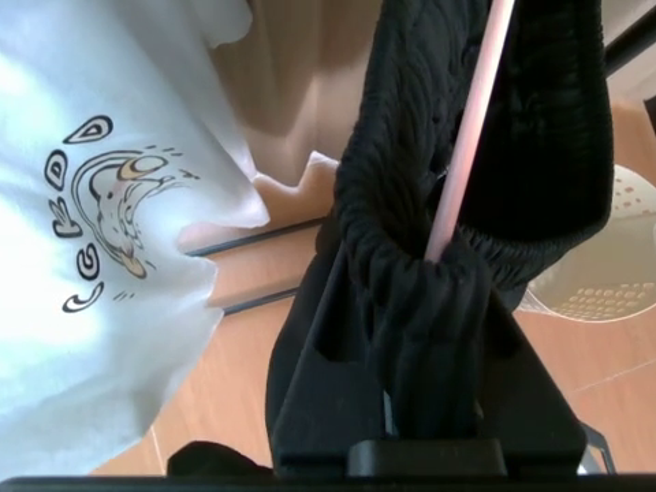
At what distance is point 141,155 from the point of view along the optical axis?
0.410 metres

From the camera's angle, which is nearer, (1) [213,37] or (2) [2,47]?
(2) [2,47]

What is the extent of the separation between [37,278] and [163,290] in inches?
9.01

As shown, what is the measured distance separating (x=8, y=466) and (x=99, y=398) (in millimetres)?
94

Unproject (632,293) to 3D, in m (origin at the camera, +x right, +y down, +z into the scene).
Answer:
(0.735, 0.114, 1.005)

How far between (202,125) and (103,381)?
0.811 feet

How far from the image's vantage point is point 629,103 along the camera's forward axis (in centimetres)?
134.7

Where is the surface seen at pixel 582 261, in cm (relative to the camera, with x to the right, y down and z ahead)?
(68.7, 4.3, 113.6)

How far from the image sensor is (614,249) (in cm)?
108.2

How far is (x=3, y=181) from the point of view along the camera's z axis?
0.839ft

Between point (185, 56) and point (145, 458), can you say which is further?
point (145, 458)

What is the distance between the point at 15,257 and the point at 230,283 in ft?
3.142

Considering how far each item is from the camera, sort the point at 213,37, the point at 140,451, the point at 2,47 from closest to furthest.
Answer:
1. the point at 2,47
2. the point at 213,37
3. the point at 140,451

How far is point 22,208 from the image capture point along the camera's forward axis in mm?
273

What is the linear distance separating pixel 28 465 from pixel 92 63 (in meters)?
0.265

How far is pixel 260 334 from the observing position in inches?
47.47

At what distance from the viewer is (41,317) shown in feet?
1.029

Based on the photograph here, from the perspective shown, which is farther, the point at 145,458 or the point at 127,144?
the point at 145,458

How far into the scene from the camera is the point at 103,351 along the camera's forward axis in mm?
404

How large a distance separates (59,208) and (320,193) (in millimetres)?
972

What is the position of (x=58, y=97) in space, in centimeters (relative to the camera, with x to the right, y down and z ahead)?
(-15.7, -8.7, 27.2)

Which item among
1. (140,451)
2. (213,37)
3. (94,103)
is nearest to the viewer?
(94,103)

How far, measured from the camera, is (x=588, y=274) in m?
1.124
